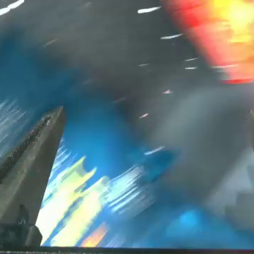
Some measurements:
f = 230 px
Prompt: Figure out whether the red chip can at [228, 35] or the point at [164, 167] is nearer the camera.
Response: The red chip can at [228, 35].

Prompt: What's farther from the viewpoint: the point at [94, 54] or the point at [179, 106]?
Response: The point at [179, 106].

Prompt: At what distance from the camera does the point at [26, 58] appear? A rough figure will do.
Response: 28cm.

Prompt: Could you tell me how far apart the point at [101, 53] and the red chip can at [228, 35] really are? A rough figure will do.
Response: 16cm.

Prompt: So how far away from us is the point at [204, 146] in this picture? A rough figure will do.
Response: 32cm.

